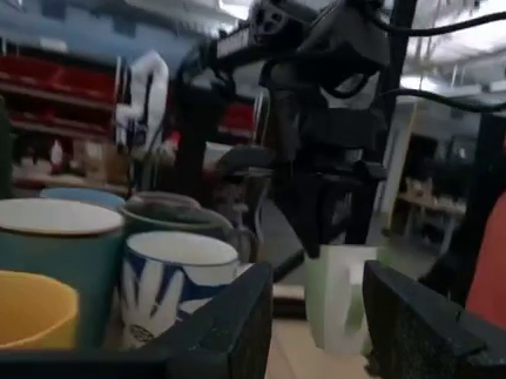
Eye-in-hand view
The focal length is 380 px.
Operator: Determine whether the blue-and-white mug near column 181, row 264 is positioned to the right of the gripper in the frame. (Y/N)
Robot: N
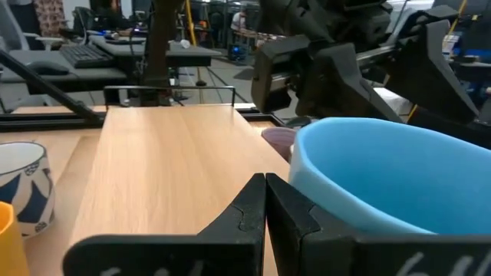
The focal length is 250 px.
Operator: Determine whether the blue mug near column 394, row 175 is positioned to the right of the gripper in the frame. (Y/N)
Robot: Y
